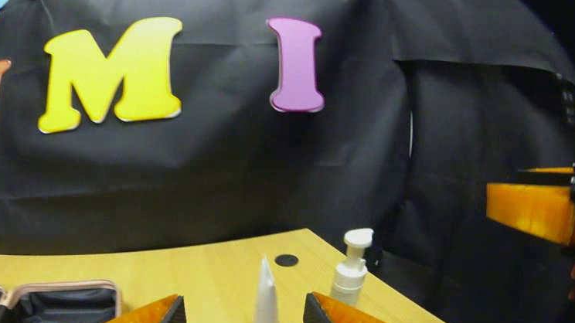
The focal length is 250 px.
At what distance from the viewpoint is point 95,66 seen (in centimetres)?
37.5

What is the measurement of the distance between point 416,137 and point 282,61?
492 mm

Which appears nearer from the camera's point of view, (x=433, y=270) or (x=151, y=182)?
(x=151, y=182)

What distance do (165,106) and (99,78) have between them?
173mm

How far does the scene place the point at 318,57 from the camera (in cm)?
62.6

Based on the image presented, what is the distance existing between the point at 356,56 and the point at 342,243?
0.661 metres

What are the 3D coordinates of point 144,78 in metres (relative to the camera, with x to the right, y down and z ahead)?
(-0.287, -0.211, 0.433)

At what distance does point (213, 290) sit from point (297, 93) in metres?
0.530

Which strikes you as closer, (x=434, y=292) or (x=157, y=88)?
(x=157, y=88)

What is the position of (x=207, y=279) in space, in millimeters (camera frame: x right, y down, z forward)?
(-143, 243, 387)

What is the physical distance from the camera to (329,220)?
27.82 inches

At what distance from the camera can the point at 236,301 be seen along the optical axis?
12.99 inches

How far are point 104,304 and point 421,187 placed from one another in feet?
2.939

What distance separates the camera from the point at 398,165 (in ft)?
2.419

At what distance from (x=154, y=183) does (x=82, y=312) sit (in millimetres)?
335

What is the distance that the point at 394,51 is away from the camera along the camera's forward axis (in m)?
0.728

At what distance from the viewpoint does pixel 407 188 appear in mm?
764

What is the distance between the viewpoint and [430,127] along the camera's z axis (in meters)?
0.710

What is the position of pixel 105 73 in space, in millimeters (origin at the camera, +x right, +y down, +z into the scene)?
(-366, -231, 390)

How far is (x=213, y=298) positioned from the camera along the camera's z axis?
0.332 metres
